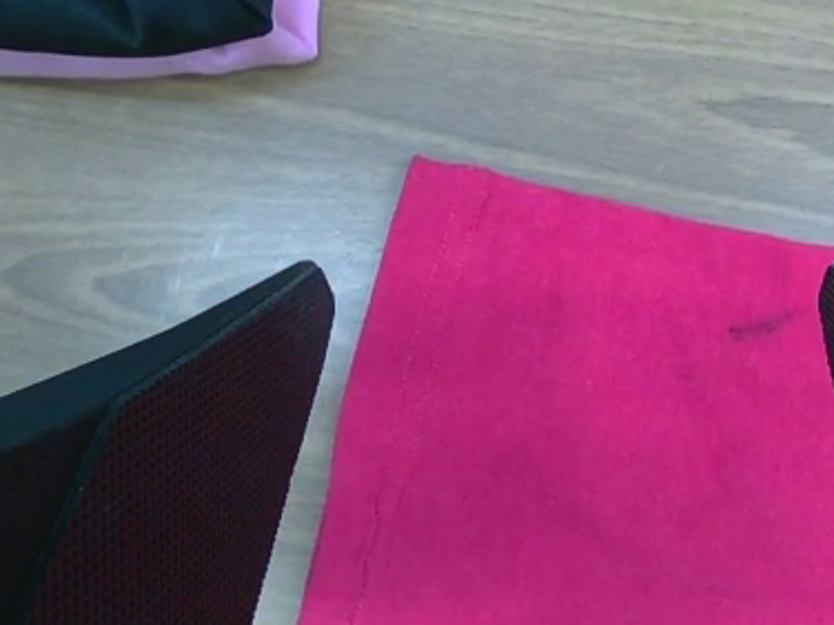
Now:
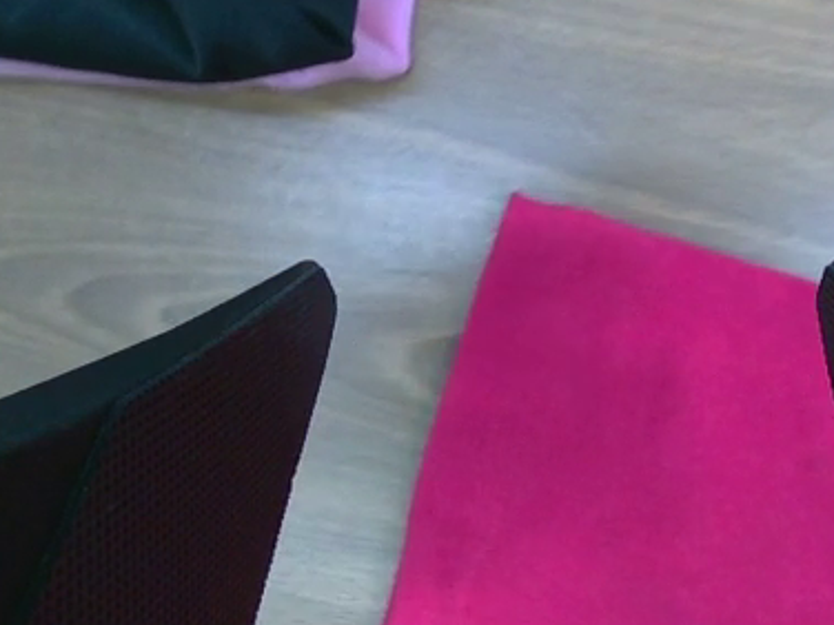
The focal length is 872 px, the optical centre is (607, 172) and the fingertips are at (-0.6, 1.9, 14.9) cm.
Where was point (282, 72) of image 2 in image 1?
[210, 48]
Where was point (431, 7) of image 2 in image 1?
[334, 6]
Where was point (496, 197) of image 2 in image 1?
[398, 163]
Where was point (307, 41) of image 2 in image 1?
[233, 16]
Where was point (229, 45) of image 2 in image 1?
[165, 19]
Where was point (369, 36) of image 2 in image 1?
[282, 26]
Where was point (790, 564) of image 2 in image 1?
[676, 462]
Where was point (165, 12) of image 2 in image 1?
out of view
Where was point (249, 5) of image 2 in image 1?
out of view
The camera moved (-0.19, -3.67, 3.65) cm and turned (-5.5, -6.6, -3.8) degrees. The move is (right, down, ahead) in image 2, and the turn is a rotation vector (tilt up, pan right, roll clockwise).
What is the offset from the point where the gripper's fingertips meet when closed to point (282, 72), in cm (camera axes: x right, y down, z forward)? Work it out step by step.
Same point in image 1: (210, 48)
Lens distortion: small
Without the rotation = (210, 48) rotated by (5.5, 6.6, 3.8) degrees = (331, -54)
Shift in y = -54 - 72 = -126 px
Pixels from centre = -54 - 172 = -226 px
Depth = (focal length * move down - pixels from centre * move ahead) / shift = (872 * (-3.67) - (-226) * 3.65) / (-126) = (-3200.24 - (-824.9)) / (-126) = -2375.34 / (-126) = 18.9 cm
Right of the camera = (x - centre x) * depth / focal length = (282 - 607) * 18.9 / 872 = -7.0 cm
Down from the camera = (y - centre y) * depth / focal length = (72 - 172) * 18.9 / 872 = -2.2 cm
From the fingertips = (right, down, depth) - fingertips = (-7.0, -2.2, 18.9) - (-0.6, 1.9, 14.9) = (-6.4, -4.1, 4.0) cm
Would closing now pinch that exact spot? no
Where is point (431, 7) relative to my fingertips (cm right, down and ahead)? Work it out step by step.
Same point in image 1: (334, 6)
Lens distortion: small
Without the rotation = (334, 6) rotated by (5.5, 6.6, 3.8) degrees = (450, -91)
Shift in y = -91 - 7 = -98 px
Pixels from centre = -91 - 172 = -263 px
Depth = (focal length * move down - pixels from centre * move ahead) / shift = (872 * (-3.67) - (-263) * 3.65) / (-98) = (-3200.24 - (-959.95)) / (-98) = -2240.29 / (-98) = 22.9 cm
Right of the camera = (x - centre x) * depth / focal length = (431 - 607) * 22.9 / 872 = -4.6 cm
Down from the camera = (y - centre y) * depth / focal length = (7 - 172) * 22.9 / 872 = -4.3 cm
From the fingertips = (right, down, depth) - fingertips = (-4.6, -4.3, 22.9) - (-0.6, 1.9, 14.9) = (-4.0, -6.2, 8.0) cm
Would closing now pinch that exact spot? no
